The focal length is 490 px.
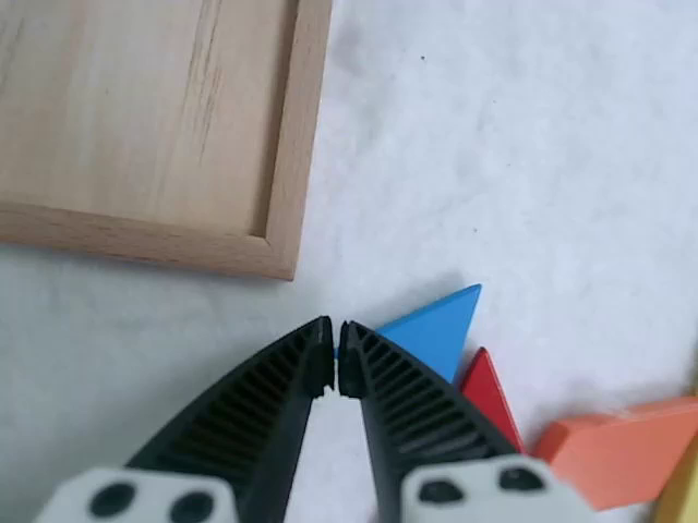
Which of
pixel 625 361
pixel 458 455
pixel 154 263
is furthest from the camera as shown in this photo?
pixel 625 361

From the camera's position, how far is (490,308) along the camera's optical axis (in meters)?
0.146

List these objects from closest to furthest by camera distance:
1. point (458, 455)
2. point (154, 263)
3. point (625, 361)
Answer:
1. point (458, 455)
2. point (154, 263)
3. point (625, 361)

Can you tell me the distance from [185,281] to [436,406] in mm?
75

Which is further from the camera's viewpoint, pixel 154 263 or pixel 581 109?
pixel 581 109

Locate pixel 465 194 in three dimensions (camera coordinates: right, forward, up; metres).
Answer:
(0.031, 0.146, 0.020)

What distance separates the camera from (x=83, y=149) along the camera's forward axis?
0.420ft

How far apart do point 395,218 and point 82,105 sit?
0.289ft

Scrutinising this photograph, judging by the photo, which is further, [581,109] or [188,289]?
[581,109]

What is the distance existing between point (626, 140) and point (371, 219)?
0.087 meters

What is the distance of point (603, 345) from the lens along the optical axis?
0.152 metres

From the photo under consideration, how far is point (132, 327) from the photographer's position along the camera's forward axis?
129 mm

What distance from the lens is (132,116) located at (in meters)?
0.130

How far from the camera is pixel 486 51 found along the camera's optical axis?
149 mm

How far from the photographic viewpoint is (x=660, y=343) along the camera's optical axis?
15.5 centimetres

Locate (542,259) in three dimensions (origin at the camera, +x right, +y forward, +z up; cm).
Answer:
(5.5, 15.0, 0.1)

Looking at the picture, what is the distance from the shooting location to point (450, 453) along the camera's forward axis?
82mm

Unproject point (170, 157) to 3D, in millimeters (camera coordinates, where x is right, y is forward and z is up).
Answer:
(-51, 132, 28)

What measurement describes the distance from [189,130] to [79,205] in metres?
0.034

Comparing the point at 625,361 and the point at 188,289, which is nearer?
the point at 188,289

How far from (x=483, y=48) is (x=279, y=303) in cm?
9.7

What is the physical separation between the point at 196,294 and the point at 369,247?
49mm

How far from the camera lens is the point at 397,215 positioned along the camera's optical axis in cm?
14.2
